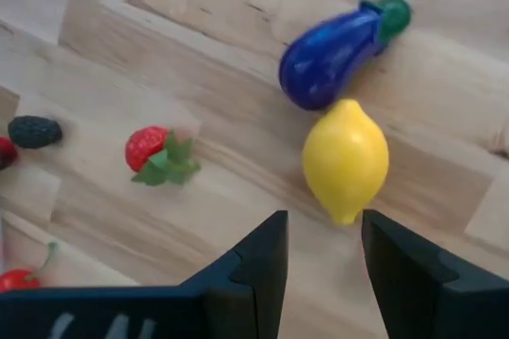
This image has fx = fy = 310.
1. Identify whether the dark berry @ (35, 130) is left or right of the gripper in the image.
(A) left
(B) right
(A)
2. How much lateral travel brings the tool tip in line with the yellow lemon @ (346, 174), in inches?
right by 0.5 in
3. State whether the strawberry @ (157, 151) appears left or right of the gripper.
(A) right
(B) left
(B)
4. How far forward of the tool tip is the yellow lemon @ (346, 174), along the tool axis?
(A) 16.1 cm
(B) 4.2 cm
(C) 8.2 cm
(B)
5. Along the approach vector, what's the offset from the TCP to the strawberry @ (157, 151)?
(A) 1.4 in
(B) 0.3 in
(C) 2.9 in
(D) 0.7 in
(C)
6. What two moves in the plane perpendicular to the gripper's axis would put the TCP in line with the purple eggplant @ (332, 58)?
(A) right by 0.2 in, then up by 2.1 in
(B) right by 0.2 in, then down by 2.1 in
(A)
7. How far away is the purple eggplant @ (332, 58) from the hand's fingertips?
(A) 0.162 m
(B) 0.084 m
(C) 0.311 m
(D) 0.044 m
(B)
